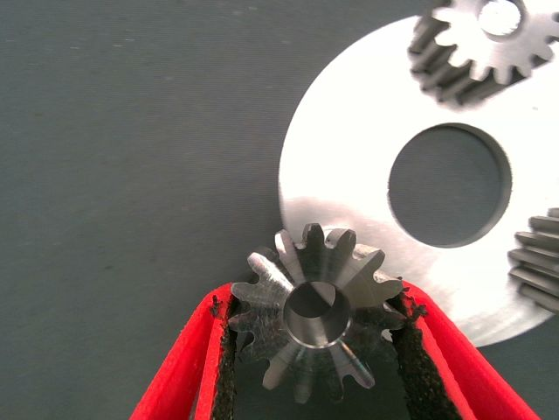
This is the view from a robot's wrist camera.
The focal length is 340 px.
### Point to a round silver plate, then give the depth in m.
column 349, row 175, 0.134 meters

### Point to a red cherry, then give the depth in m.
I don't see any red cherry in this image.

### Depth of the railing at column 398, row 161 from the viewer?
The camera can't see the railing from here.

